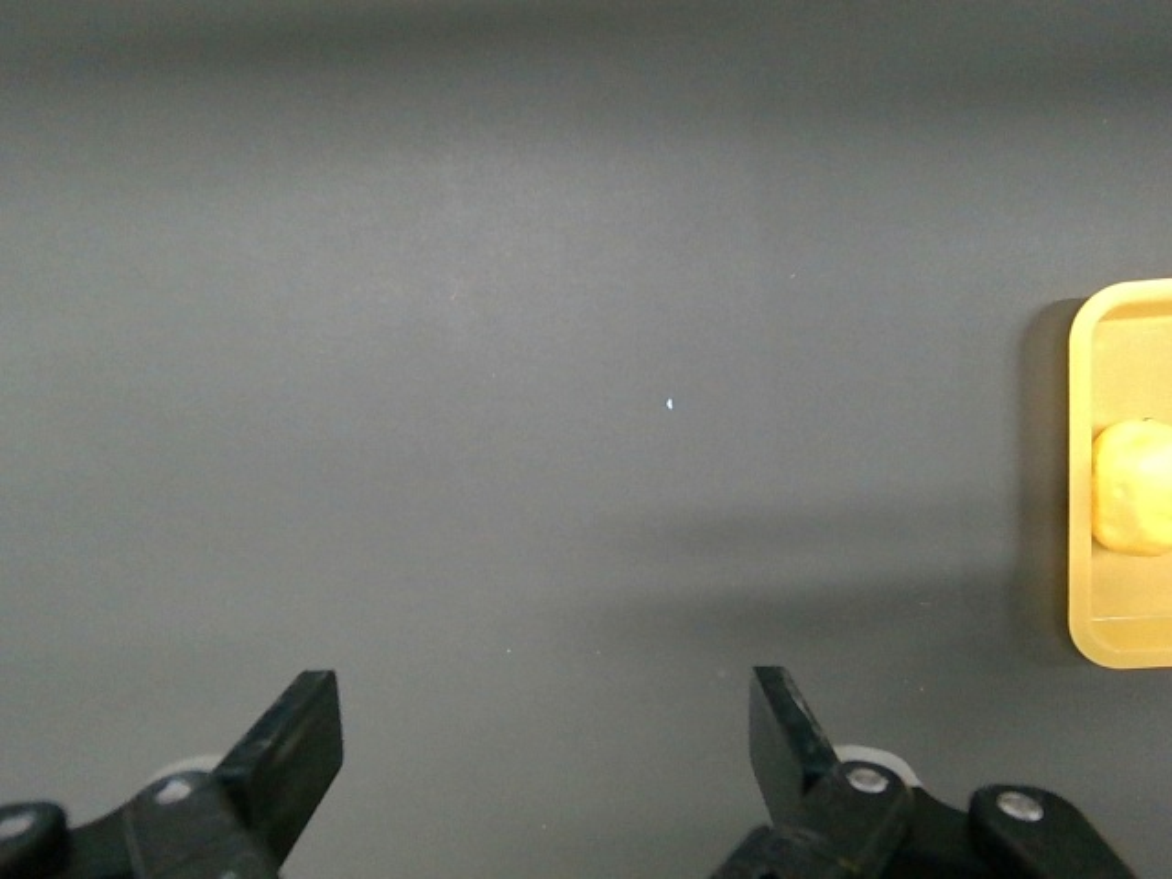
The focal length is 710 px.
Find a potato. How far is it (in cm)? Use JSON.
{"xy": [1136, 484], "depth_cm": 46.1}
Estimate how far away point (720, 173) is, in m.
0.485
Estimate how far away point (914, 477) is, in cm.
50.6
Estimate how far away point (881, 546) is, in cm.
51.3
